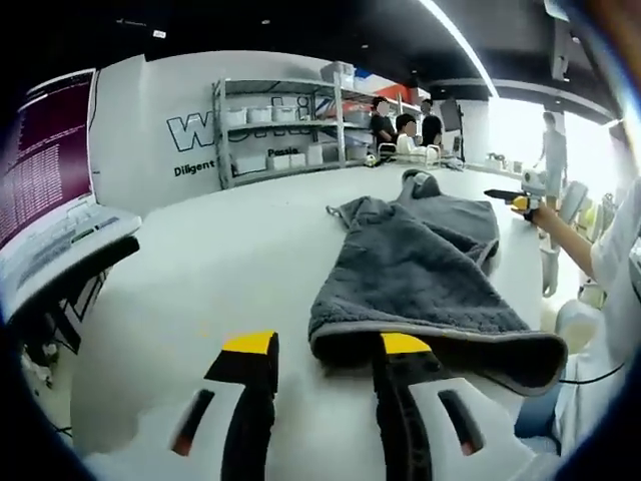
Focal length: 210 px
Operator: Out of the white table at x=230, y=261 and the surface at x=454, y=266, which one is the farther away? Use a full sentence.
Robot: From the camera's viewpoint, the farther of the white table at x=230, y=261 and the surface at x=454, y=266 is the white table at x=230, y=261.
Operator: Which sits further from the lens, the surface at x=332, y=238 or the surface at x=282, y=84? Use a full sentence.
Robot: Of the surface at x=282, y=84 and the surface at x=332, y=238, the one with the larger depth is the surface at x=282, y=84.
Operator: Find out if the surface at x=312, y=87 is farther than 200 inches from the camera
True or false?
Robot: false
